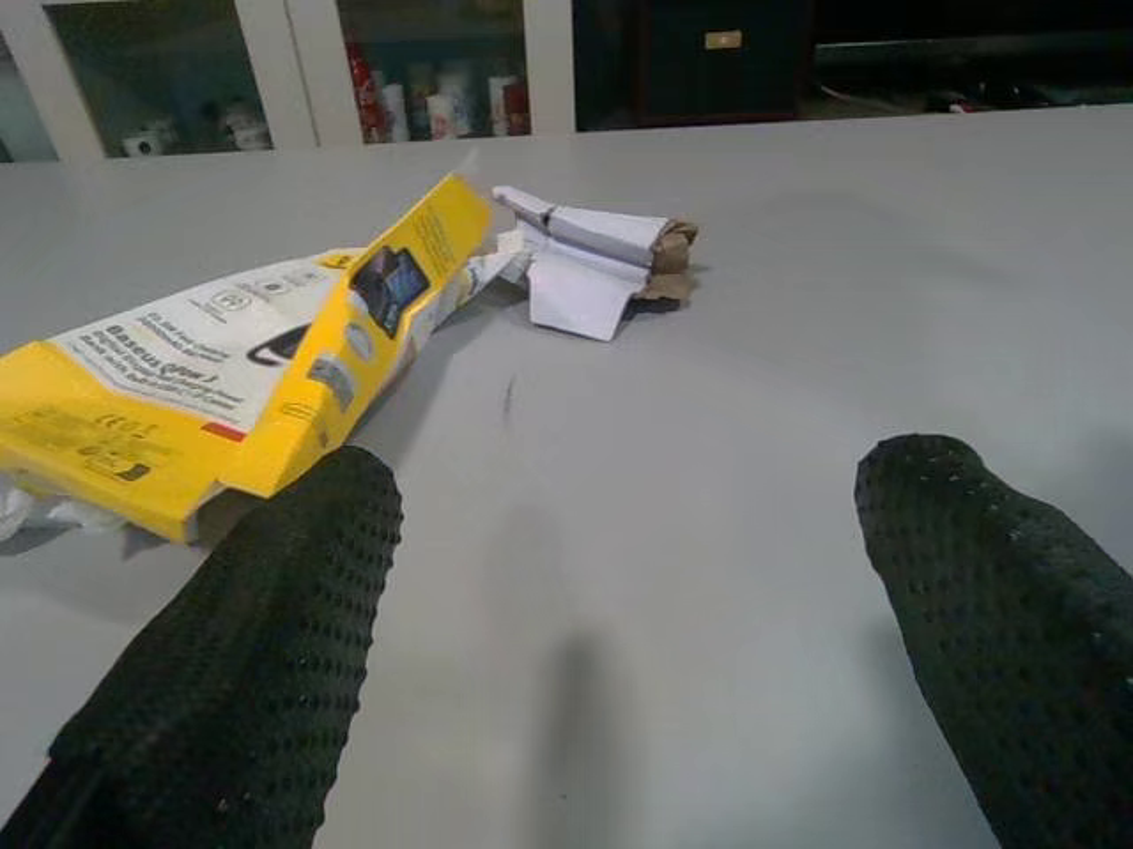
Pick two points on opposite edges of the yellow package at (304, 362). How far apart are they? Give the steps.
Actual span ≈ 17.5 cm
Endpoints: (15, 478), (467, 298)
Span in the image = sqrt((467 - 15)^2 + (478 - 298)^2) = 487 px
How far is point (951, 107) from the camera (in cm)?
102.6
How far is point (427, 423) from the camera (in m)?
0.26
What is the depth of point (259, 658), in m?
0.06
